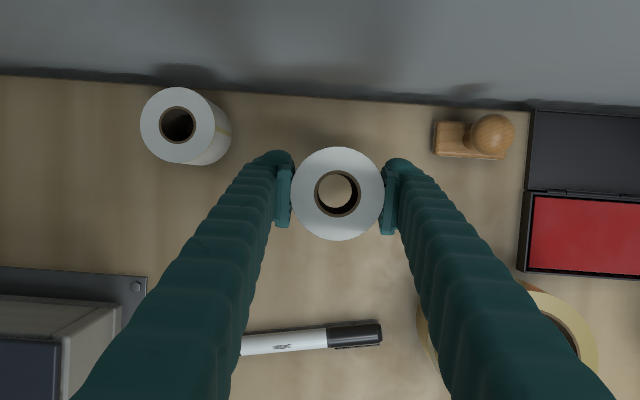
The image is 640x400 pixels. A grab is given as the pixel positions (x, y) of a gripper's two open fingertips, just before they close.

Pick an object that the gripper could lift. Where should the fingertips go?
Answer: [[137, 136], [243, 126]]

